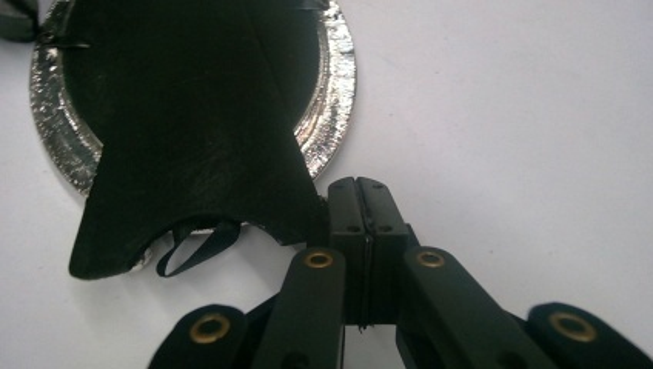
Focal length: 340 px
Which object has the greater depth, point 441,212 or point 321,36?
That's point 321,36.
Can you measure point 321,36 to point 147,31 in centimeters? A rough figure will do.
7 cm
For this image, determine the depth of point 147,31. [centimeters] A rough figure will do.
The camera is 14 cm from point 147,31.
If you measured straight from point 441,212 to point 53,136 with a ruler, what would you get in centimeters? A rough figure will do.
approx 14 cm
